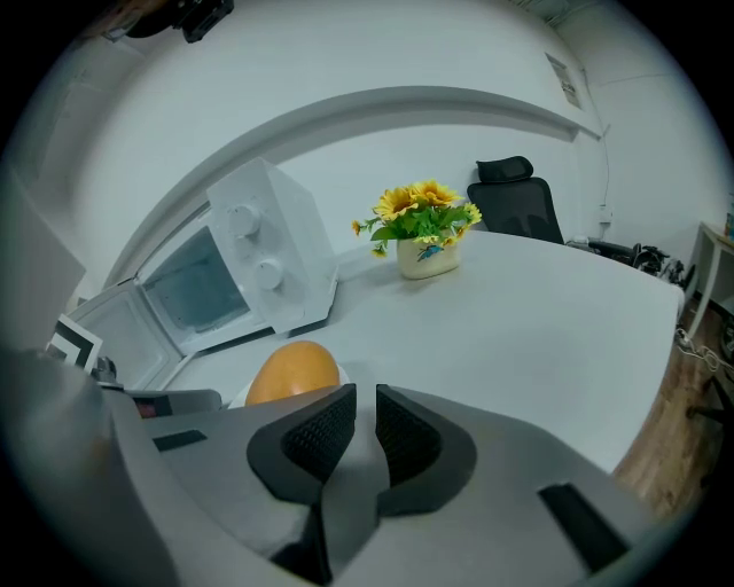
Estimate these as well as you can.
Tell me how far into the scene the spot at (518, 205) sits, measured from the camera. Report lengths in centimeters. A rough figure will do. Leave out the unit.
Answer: 71
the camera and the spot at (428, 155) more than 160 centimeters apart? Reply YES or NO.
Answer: NO
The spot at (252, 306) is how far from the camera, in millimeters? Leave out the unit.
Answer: 271
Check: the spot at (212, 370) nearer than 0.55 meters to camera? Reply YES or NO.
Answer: YES
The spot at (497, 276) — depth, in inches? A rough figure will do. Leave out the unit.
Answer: 9
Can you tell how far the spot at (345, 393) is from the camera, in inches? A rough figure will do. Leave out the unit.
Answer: 4
